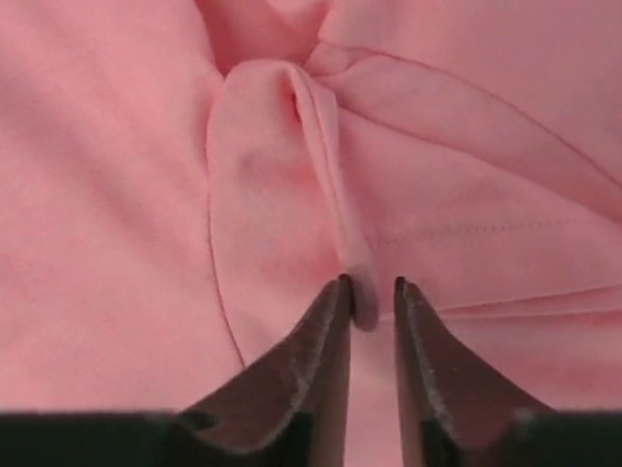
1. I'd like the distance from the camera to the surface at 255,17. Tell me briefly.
14.8 cm.
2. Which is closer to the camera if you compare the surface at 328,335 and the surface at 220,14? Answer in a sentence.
The nearer one is the surface at 328,335.
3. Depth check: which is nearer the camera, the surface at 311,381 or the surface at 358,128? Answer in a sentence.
That's the surface at 311,381.
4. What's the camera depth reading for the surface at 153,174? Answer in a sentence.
I'd say 15.7 cm.
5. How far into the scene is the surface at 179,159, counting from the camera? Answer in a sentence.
The surface at 179,159 sits about 15.5 cm away.
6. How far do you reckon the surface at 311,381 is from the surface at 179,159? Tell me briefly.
Roughly 8.1 cm in a straight line.
